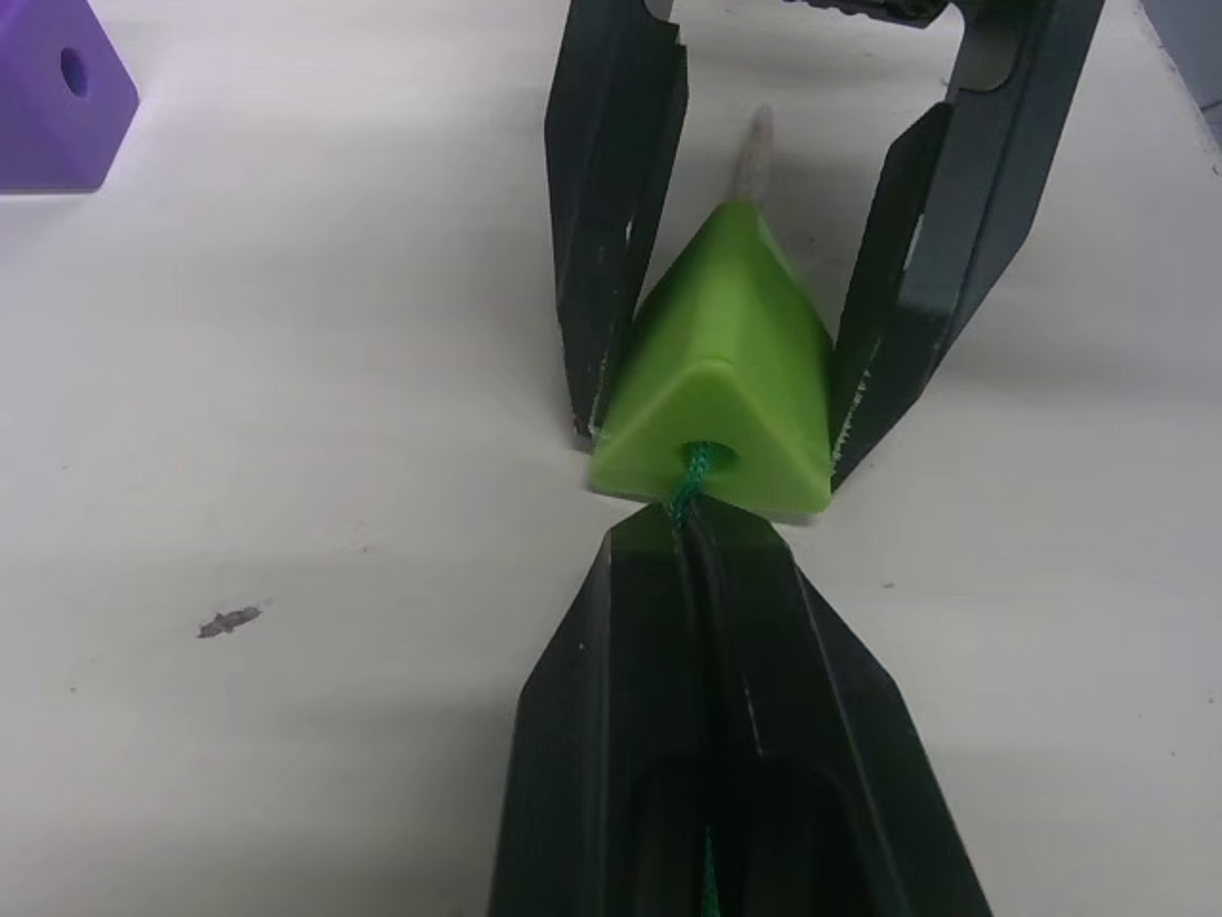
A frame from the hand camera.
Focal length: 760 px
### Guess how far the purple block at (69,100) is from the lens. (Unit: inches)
5.2in

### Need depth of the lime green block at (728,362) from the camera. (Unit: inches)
3.4in

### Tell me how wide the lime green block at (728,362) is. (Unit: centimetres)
2.7cm

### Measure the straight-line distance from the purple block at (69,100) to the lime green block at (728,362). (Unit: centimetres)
13.0cm

